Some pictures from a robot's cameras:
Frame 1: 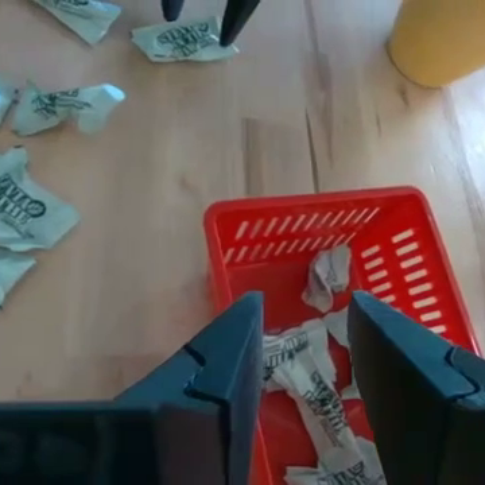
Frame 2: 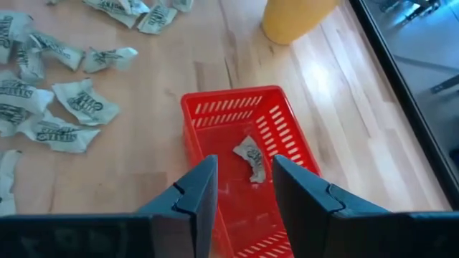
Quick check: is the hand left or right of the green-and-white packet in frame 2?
right
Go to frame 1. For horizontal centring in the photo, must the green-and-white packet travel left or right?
right
